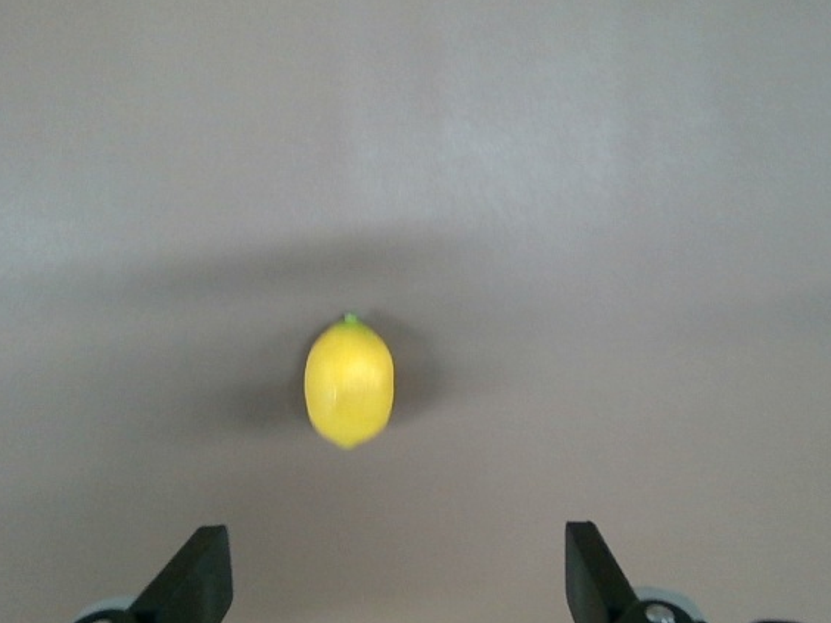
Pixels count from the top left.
Q: Need the left-right offset of the lemon wrt the fingertips. Give it in cm.
A: 4.5 to the left
Q: Teleop check: in the wrist view, should I jog up or down to line up with the lemon, and how far? Give it in cm.
A: 0.6 up
